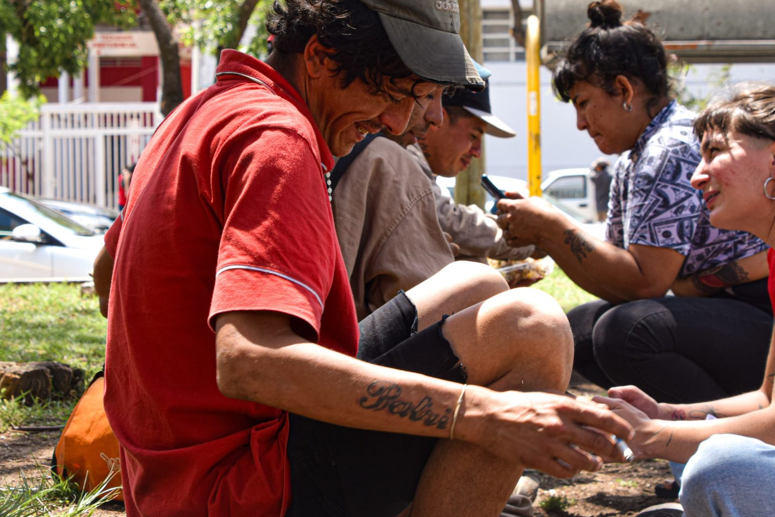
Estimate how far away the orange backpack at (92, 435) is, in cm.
288.9
